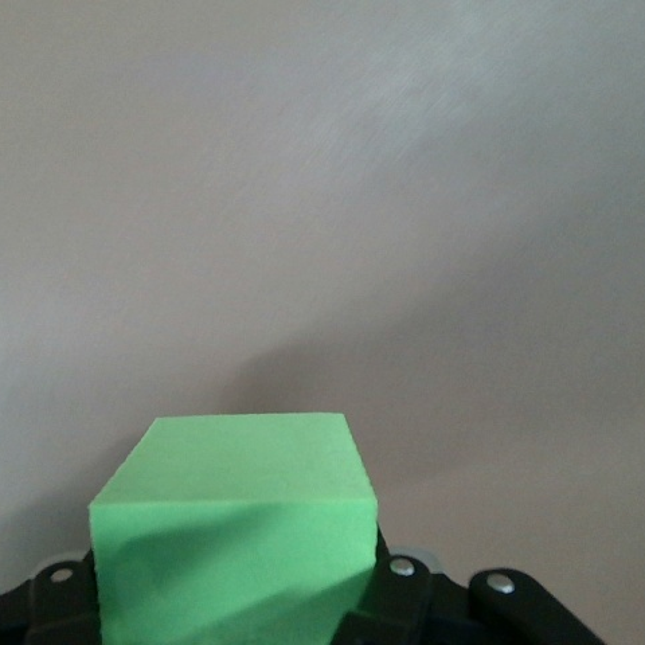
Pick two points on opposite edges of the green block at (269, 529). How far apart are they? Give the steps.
Actual size ≈ 5.8 cm
Endpoints: (92, 529), (375, 529)
Apparent size = 375 − 92 = 283 px
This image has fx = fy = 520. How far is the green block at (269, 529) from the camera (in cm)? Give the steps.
Depth = focal length × actual size ÷ apparent size = 520 × 5.8 ÷ 283 = 10.7 cm
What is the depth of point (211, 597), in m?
0.107
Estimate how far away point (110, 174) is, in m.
0.205
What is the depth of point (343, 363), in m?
0.220
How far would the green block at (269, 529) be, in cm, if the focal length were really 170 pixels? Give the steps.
Depth = focal length × actual size ÷ apparent size = 170 × 5.8 ÷ 283 = 3.5 cm
